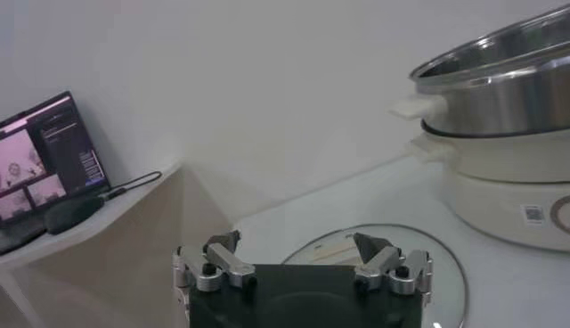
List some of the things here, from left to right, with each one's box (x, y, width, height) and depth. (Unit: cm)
- laptop: [0, 92, 110, 162]; 74.6 cm
- glass lid: [283, 224, 185, 104]; 30.9 cm
- white electric steamer pot: [391, 6, 179, 245]; 29.0 cm

